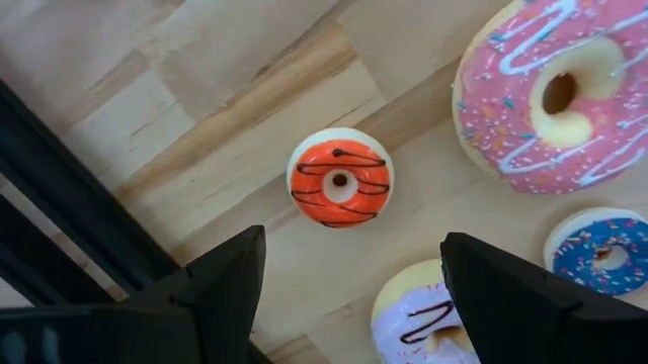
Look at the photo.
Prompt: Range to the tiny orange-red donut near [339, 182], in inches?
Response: Around 6.1 inches.

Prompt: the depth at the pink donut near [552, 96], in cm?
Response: About 13.9 centimetres.

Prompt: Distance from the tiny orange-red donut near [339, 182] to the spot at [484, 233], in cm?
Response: I get 8.4 centimetres.

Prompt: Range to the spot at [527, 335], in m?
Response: The spot at [527, 335] sits about 0.068 metres away.

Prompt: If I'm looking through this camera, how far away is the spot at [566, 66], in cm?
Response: Estimated at 12.0 centimetres.

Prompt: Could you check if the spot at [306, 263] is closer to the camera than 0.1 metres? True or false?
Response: false

